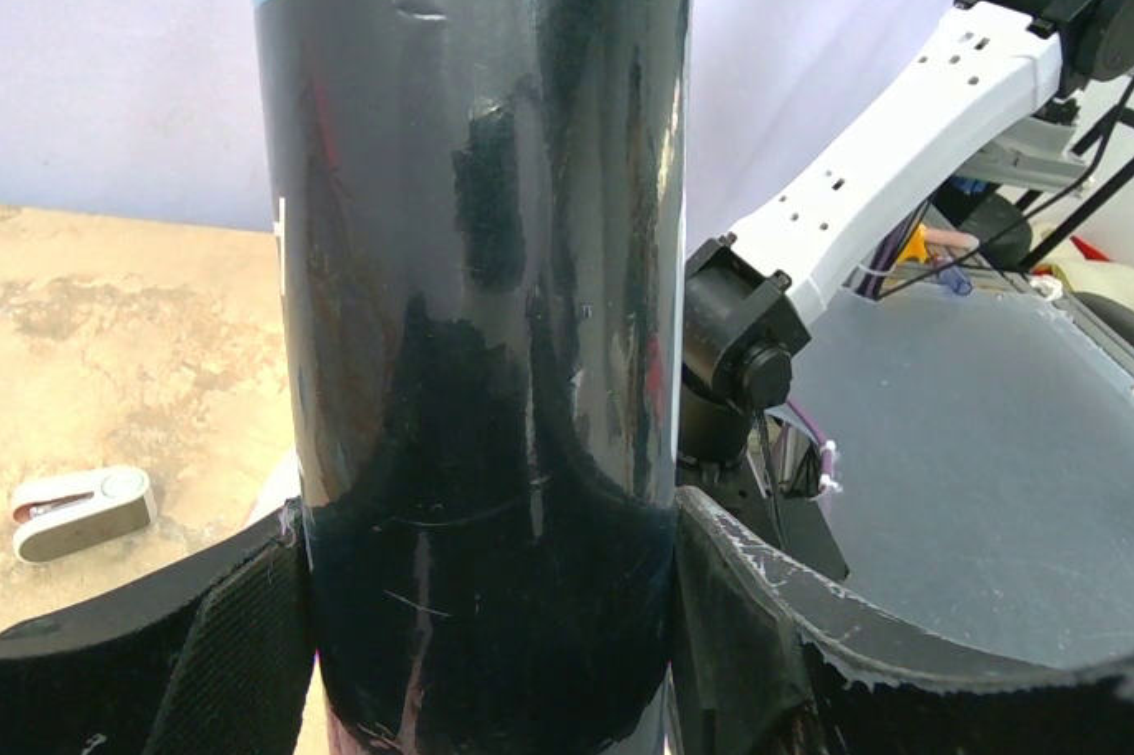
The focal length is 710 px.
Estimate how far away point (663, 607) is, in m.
0.12
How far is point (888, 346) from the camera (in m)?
0.68
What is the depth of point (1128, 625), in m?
0.46
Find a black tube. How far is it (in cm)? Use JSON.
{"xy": [475, 99], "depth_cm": 8.0}
